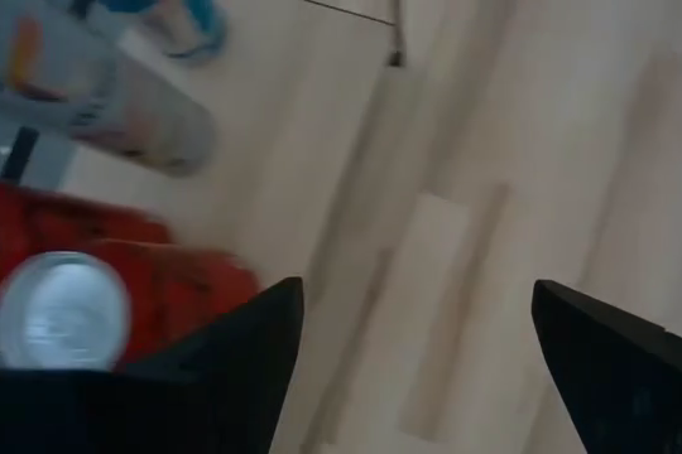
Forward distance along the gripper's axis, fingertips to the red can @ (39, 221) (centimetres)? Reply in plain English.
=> Along where the gripper points, the separation between its tips and the red can @ (39, 221) is 7.4cm.
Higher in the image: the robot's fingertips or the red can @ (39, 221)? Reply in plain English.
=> In the image, the red can @ (39, 221) appears higher than the robot's fingertips.
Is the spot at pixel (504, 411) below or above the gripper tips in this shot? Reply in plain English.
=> The spot at pixel (504, 411) appears below the gripper tips in the shot.
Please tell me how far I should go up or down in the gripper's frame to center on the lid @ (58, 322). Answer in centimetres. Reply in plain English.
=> The TCP, moving up or down in the end effector's frame to center on the lid @ (58, 322), needs to go 3.1cm down.
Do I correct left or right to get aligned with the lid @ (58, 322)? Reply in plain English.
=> In the photo, the lid @ (58, 322) is found to the left of the gripper.
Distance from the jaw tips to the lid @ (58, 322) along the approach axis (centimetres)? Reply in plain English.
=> The along-axis distance from the fingertips to the lid @ (58, 322) works out to 3.7cm.
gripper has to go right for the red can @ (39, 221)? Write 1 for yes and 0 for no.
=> 0
